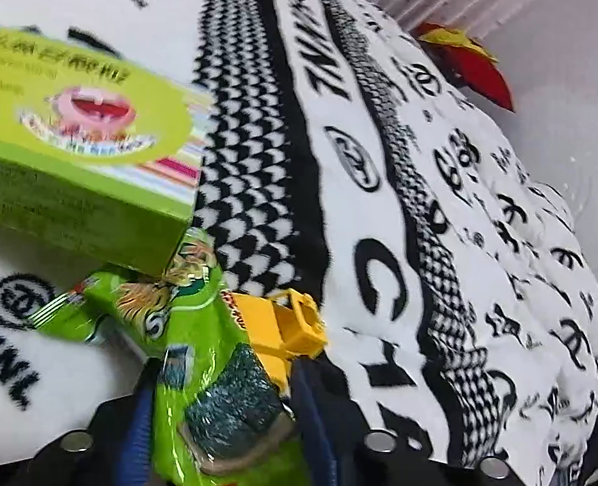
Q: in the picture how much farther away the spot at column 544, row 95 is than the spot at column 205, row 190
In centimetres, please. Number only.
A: 148.8
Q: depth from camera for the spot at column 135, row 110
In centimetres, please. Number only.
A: 11.6
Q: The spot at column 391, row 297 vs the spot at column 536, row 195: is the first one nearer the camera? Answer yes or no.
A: yes
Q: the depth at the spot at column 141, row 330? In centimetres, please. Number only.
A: 10.9
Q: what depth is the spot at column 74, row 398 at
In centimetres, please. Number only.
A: 10.8
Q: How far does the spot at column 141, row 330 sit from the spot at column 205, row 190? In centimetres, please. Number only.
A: 10.7
